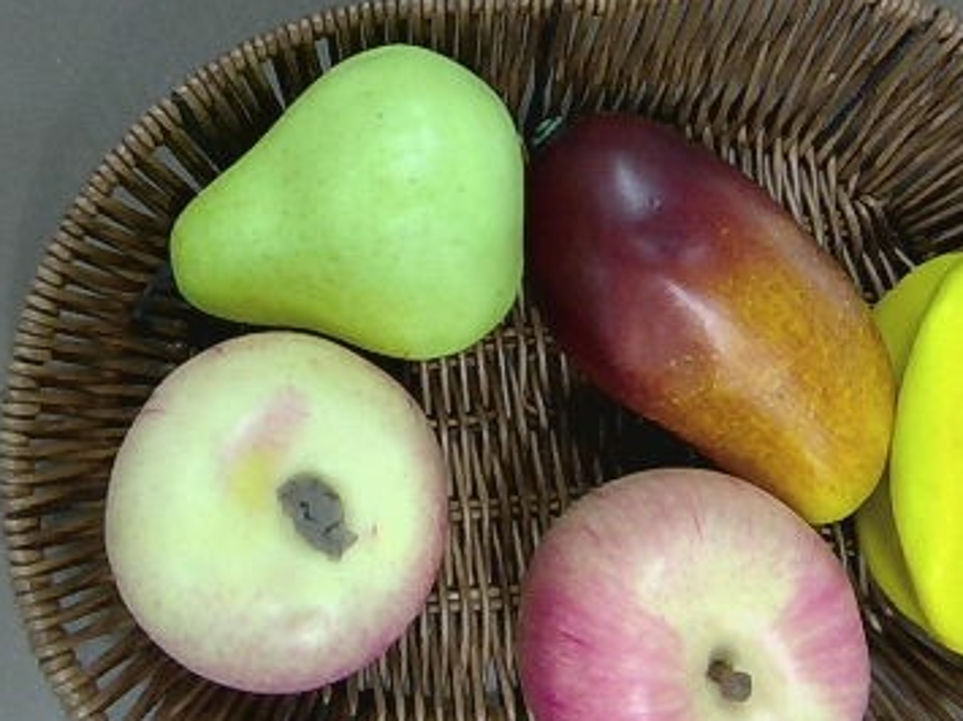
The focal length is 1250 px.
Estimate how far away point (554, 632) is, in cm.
28.0
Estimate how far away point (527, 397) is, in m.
0.345
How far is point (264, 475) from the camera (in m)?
0.270
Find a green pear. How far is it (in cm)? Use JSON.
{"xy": [367, 226], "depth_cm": 28.3}
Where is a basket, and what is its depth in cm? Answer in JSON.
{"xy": [891, 126], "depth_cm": 35.1}
